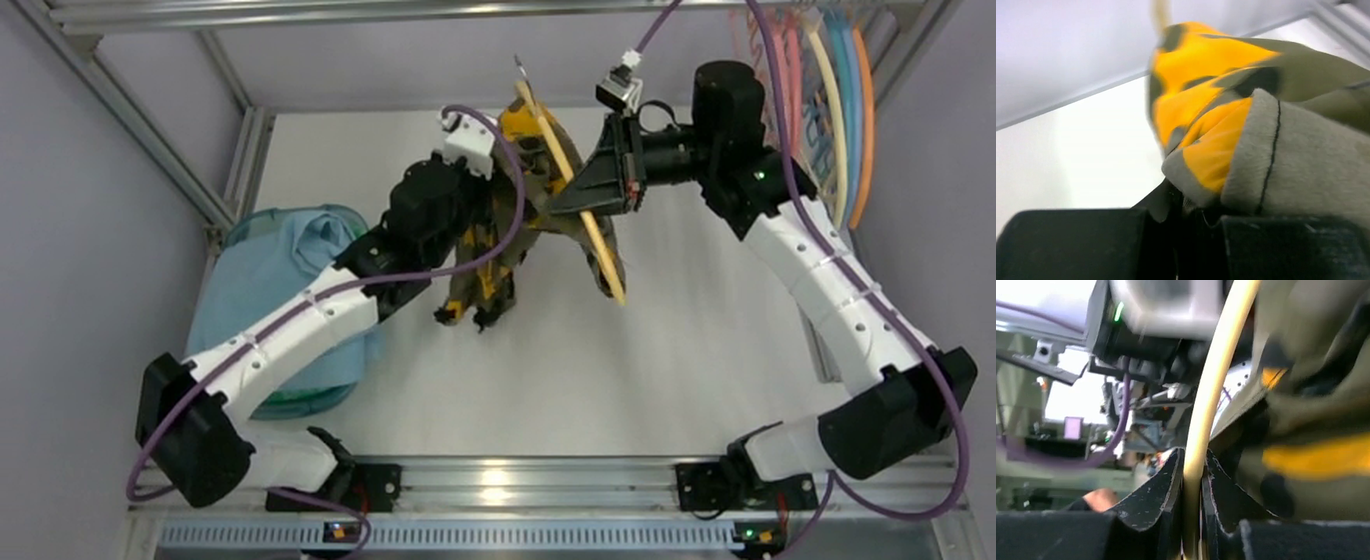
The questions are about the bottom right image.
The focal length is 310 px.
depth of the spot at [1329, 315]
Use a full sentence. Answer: The picture puts the spot at [1329, 315] at a depth of 0.143m.
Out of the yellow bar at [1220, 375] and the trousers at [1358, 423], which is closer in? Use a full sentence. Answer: Of the yellow bar at [1220, 375] and the trousers at [1358, 423], the one in front from the camera's view is the yellow bar.
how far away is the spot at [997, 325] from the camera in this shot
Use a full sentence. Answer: From the look of it, the spot at [997, 325] is 0.769m from the camera.
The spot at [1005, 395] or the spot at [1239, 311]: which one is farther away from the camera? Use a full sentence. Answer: Checking the spot at [1005, 395] against the spot at [1239, 311], the farther from the camera turns out to be the spot at [1005, 395].
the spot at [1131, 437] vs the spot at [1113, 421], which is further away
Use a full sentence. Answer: Depth comparison of the spot at [1131, 437] and the spot at [1113, 421]: the farther is the spot at [1131, 437].
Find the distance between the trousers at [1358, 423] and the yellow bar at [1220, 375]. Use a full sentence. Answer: Measured in 3D, the distance from the trousers at [1358, 423] to the yellow bar at [1220, 375] is 0.091m.
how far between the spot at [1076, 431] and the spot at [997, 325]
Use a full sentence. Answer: The distance of the spot at [1076, 431] from the spot at [997, 325] is about 2.905m.
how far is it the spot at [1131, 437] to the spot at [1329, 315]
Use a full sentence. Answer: Taking depth into account, the spot at [1131, 437] and the spot at [1329, 315] are 3.589m apart.
